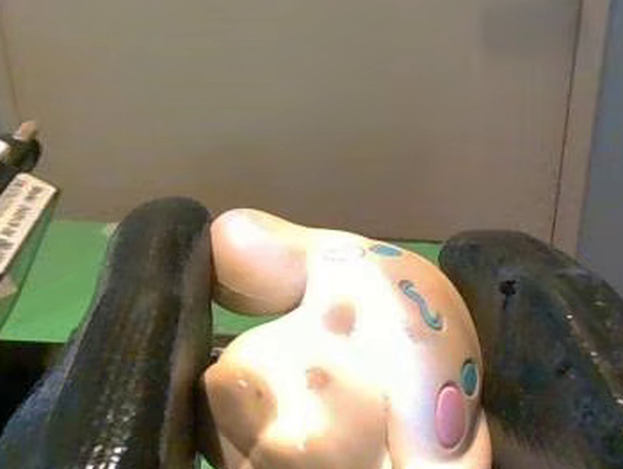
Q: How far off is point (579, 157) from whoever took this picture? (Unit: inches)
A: 41 inches
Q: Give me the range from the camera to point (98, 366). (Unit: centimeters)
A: 7 centimeters
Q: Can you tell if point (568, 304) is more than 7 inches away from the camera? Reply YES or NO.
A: NO
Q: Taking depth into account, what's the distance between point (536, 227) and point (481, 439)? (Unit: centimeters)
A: 105 centimeters
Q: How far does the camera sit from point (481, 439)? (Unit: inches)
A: 4 inches
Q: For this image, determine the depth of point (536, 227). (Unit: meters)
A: 1.09 meters
